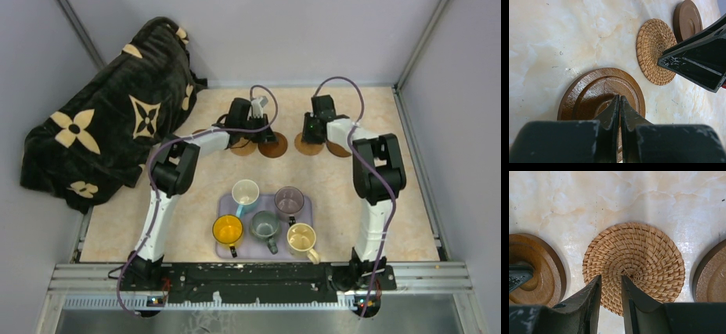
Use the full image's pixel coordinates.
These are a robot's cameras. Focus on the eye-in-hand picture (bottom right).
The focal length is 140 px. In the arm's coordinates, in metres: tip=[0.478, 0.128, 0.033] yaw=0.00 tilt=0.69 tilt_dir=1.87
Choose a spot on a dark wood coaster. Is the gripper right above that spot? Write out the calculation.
Dark wood coaster: pixel (538, 266)
Going straight down, the gripper lands at: (612, 274)
Gap right in the image ≈ -0.091 m
Gap up in the image ≈ 0.002 m
Image right, in the arm's axes = (cos(yaw), sin(yaw)) = (cos(0.00), sin(0.00)) = (1.000, 0.000)
Image up, in the arm's axes = (-sin(yaw), cos(yaw)) = (0.000, 1.000)
Move = gap right × image right + gap up × image up = -0.091 × (1.000, 0.000) + 0.002 × (0.000, 1.000) = (-0.091, 0.002) m
Goal = tip + move = (0.478, 0.128) + (-0.091, 0.002) = (0.387, 0.130) m
Length of the move = √((-0.091)² + 0.002²) = 0.091 m
Lined up (within 0.02 m)? 0.091 ≥ 0.02, so no
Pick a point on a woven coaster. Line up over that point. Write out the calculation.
Woven coaster: pixel (634, 266)
Going straight down, the gripper lands at: (612, 274)
Gap right in the image ≈ 0.023 m
Gap up in the image ≈ 0.010 m
Image right, in the arm's axes = (cos(yaw), sin(yaw)) = (cos(0.00), sin(0.00)) = (1.000, 0.000)
Image up, in the arm's axes = (-sin(yaw), cos(yaw)) = (0.000, 1.000)
Move = gap right × image right + gap up × image up = 0.023 × (1.000, 0.000) + 0.010 × (0.000, 1.000) = (0.023, 0.010) m
Goal = tip + move = (0.478, 0.128) + (0.023, 0.010) = (0.501, 0.138) m
Length of the move = √(0.023² + 0.010²) = 0.025 m
Already lined up (within 0.02 m)? 0.025 ≥ 0.02, so no
